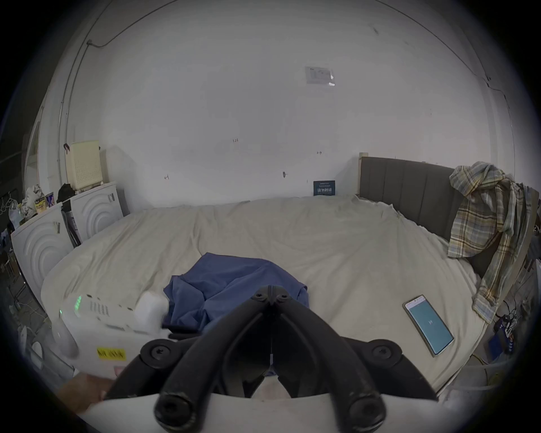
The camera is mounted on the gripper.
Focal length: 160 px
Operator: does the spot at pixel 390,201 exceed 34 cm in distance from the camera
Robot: Yep.
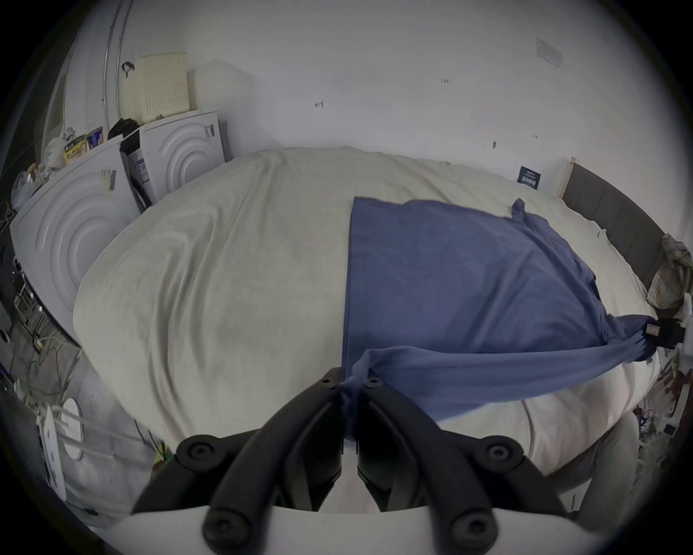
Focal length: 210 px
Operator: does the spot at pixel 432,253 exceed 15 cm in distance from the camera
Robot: Yep.
